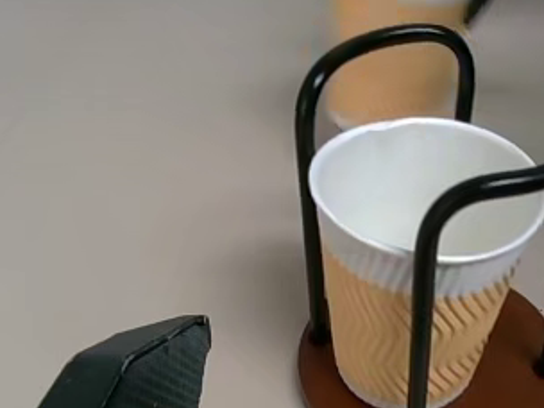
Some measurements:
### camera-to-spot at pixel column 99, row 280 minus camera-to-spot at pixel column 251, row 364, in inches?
Roughly 1.9 inches farther from the camera.

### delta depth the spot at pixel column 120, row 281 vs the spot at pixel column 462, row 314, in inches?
The spot at pixel column 120, row 281 sits 5.1 inches further back.

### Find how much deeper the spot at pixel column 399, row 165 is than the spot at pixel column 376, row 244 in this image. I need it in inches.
The gap is 2.1 inches.

